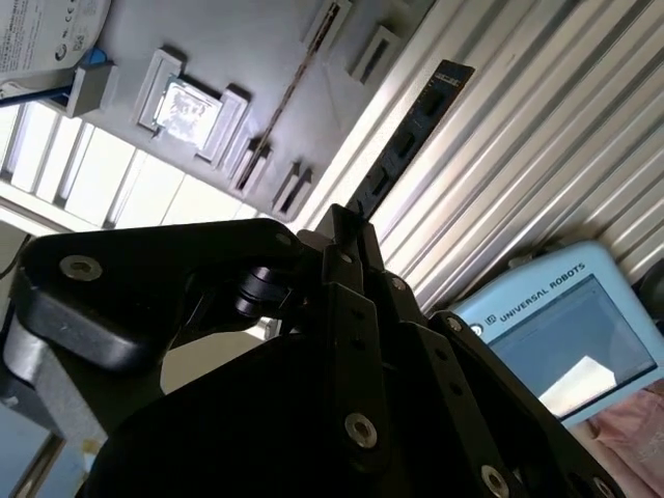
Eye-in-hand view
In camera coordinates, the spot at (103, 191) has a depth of 31.9 cm.
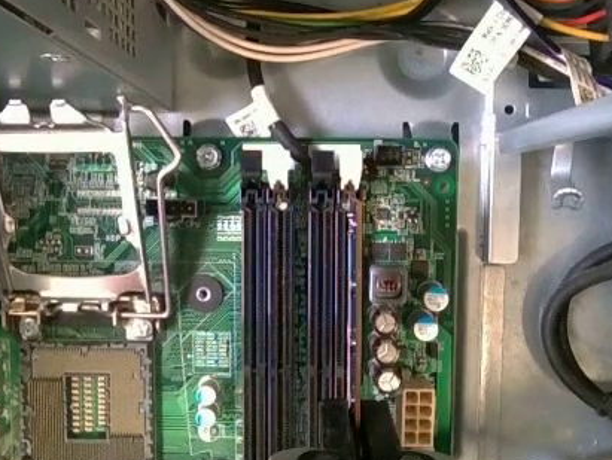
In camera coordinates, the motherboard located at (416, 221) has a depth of 18.7 cm.
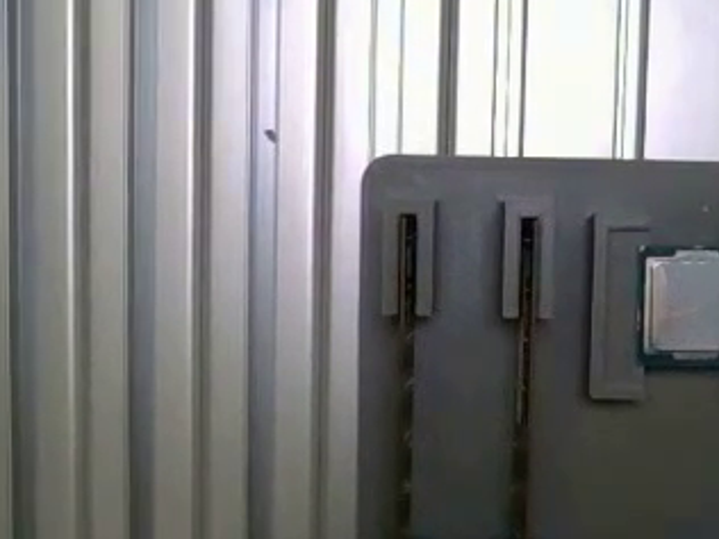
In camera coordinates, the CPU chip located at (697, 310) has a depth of 26.6 cm.
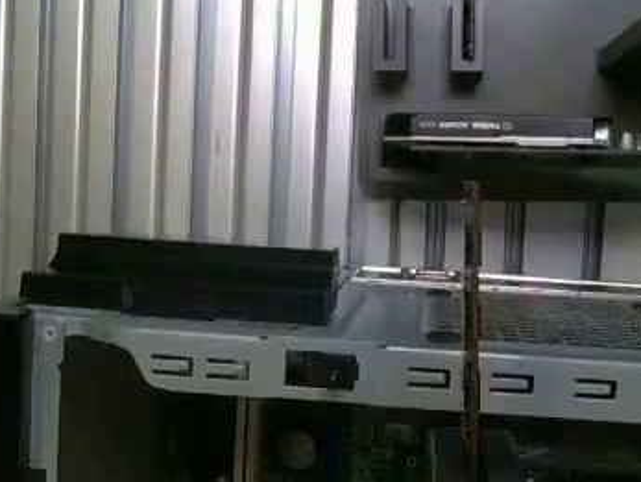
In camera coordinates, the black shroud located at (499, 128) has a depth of 27.1 cm.
